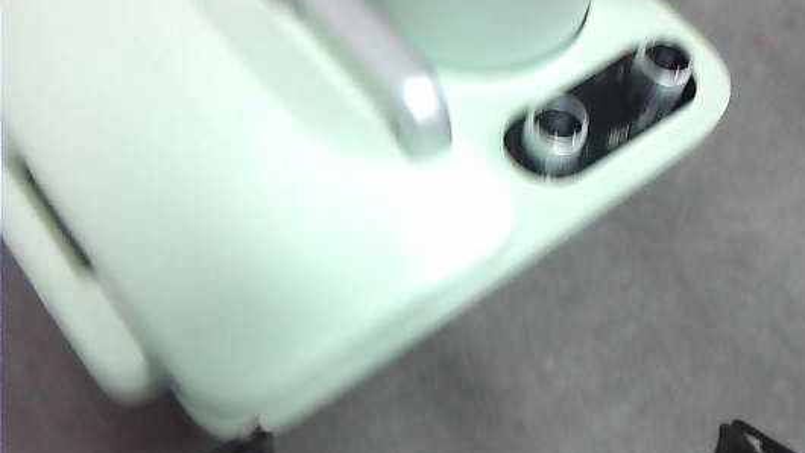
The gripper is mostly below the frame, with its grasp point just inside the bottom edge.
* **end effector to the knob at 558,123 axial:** 260 millimeters.
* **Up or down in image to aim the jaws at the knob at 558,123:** Up.
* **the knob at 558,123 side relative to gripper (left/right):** Right.
